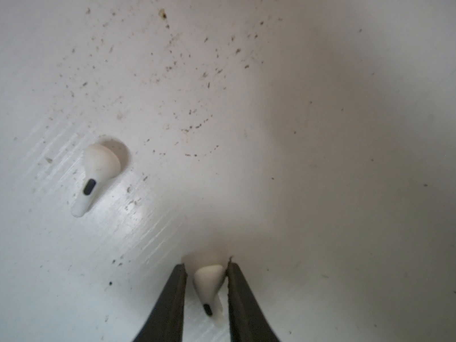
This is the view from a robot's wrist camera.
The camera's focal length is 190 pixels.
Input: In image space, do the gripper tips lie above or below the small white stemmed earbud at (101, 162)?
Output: The gripper tips appear below the small white stemmed earbud at (101, 162) in the picture.
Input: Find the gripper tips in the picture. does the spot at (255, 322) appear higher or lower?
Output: The spot at (255, 322) is lower in the picture.
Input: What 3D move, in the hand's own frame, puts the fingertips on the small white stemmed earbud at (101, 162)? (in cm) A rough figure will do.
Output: Move 4cm left, 5cm up and 1cm forward.
